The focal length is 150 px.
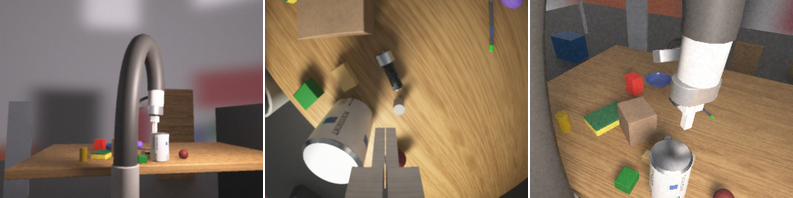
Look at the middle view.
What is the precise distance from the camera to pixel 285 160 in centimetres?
147.3

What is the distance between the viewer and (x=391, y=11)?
0.586ft

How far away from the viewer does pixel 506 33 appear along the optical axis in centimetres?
18.7

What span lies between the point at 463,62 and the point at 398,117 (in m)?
0.135

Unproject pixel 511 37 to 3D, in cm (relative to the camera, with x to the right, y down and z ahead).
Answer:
(20.4, -10.5, 18.9)

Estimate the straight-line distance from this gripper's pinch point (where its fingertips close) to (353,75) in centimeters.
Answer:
11.4

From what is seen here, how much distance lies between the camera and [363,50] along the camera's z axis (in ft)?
0.652

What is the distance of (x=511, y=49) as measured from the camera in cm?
19.8

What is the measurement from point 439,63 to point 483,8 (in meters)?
0.122

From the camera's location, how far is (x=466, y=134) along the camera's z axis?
0.262 metres

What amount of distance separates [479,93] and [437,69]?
91 mm

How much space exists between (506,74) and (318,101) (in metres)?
0.336

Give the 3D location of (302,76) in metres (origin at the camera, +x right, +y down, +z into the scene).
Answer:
(-0.156, -0.038, 0.209)

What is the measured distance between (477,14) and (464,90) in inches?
4.82

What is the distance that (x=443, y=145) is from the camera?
26.9 cm

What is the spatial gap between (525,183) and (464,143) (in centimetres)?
45.7

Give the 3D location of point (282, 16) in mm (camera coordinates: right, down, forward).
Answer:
(-185, -138, 166)

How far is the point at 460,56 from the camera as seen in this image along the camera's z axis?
204mm

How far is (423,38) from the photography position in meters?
0.194
